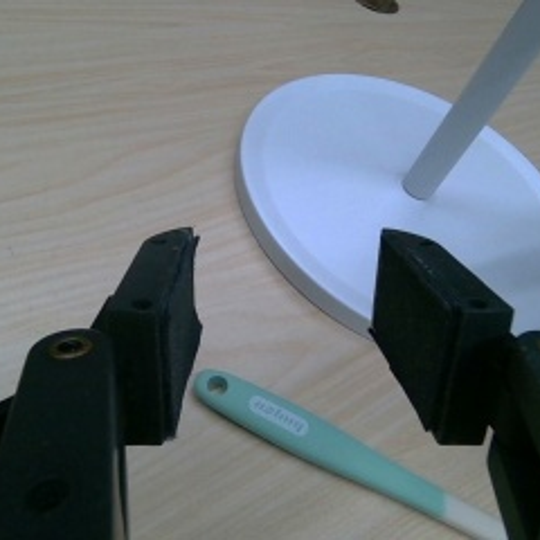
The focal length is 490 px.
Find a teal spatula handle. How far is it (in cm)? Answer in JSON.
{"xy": [289, 426], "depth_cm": 18.5}
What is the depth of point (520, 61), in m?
0.214
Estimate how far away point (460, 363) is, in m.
0.081
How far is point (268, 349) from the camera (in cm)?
21.0
